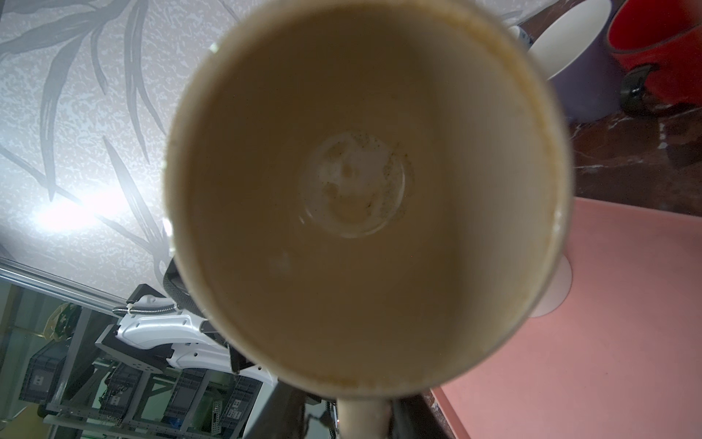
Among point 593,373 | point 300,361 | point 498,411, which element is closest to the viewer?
point 300,361

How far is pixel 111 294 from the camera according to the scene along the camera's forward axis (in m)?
0.677

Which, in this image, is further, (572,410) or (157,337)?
(157,337)

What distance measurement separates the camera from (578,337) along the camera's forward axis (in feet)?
0.716

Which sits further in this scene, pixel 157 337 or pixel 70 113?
pixel 70 113

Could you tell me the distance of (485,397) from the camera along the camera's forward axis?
0.873 feet

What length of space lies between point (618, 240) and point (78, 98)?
95.3 cm

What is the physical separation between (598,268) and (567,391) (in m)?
0.105

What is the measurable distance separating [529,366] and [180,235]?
31.6 cm

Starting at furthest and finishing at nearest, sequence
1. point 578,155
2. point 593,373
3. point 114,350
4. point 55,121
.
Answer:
point 55,121
point 114,350
point 578,155
point 593,373

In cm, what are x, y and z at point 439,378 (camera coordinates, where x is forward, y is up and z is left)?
(5.4, -3.2, -2.1)

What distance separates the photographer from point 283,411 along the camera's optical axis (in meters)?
0.065

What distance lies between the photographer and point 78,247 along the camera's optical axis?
63.4 centimetres

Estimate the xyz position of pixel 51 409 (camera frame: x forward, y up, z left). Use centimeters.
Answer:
(192.0, -137.4, 227.3)

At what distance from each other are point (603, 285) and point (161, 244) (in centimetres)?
85.2

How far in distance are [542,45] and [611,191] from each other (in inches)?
7.01

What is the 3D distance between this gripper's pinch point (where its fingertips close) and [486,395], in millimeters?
262

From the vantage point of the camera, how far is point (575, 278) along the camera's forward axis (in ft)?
0.780

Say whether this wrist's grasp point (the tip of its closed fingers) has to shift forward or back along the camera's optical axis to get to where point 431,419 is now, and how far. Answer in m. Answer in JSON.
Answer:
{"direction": "back", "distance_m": 0.032}

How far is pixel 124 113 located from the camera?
581 mm

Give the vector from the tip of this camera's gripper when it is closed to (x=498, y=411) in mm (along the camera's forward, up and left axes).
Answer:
(155, -129, -158)

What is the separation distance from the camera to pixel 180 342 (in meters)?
0.382

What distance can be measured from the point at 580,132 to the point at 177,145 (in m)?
0.412

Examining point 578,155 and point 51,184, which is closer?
point 578,155

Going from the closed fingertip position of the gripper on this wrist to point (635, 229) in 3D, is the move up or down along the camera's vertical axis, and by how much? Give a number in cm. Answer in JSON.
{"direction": "up", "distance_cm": 4.4}

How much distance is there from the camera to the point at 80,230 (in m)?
0.626

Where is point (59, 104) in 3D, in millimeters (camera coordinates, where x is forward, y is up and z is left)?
(555, 246, 640)
